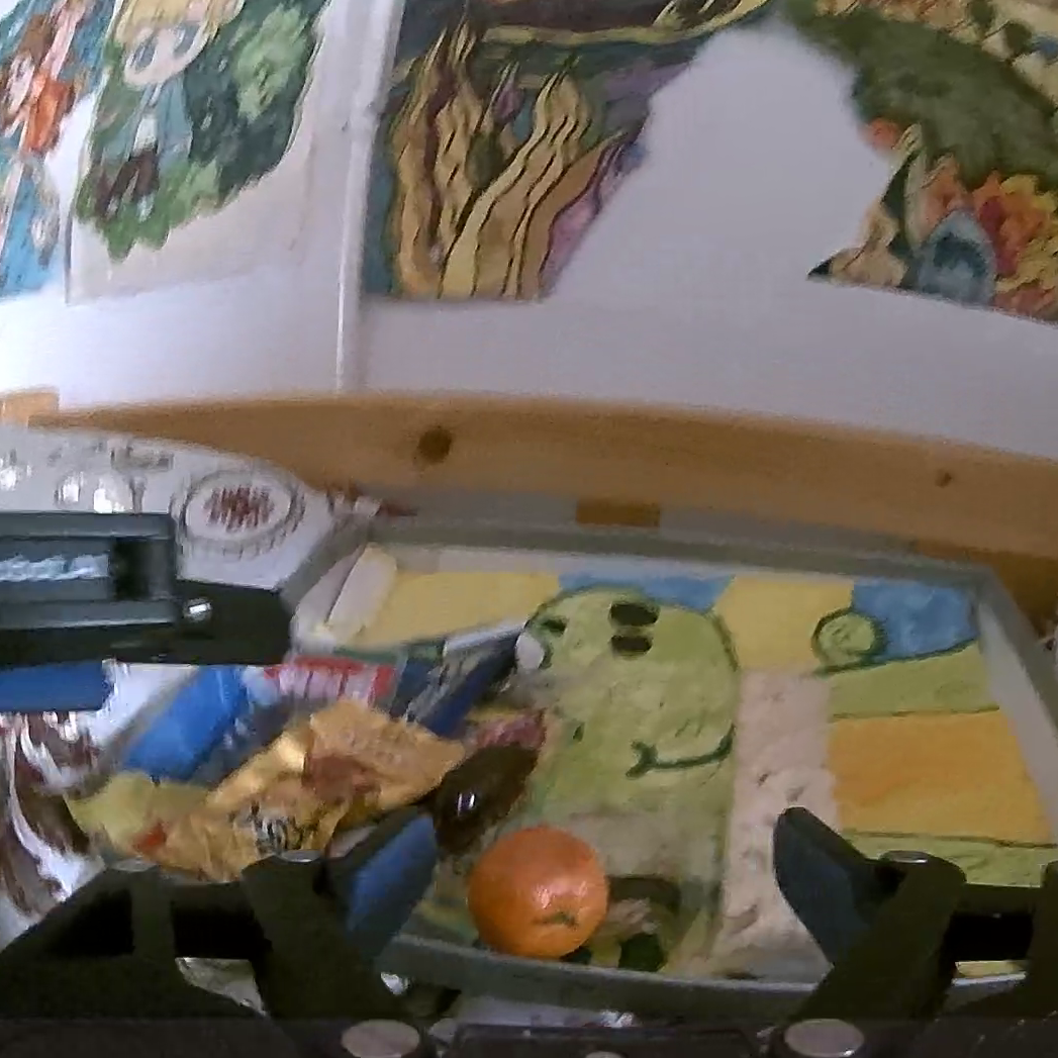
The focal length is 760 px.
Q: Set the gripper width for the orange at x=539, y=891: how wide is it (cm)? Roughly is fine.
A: 4 cm.
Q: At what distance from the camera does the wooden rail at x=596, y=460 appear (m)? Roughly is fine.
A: 0.41 m.
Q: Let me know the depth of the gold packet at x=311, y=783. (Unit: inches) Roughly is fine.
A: 10 in.
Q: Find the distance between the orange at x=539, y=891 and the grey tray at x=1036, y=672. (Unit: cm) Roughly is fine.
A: 25 cm.
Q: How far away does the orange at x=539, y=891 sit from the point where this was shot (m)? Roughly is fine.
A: 0.18 m.
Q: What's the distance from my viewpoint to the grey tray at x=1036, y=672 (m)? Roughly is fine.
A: 0.30 m.
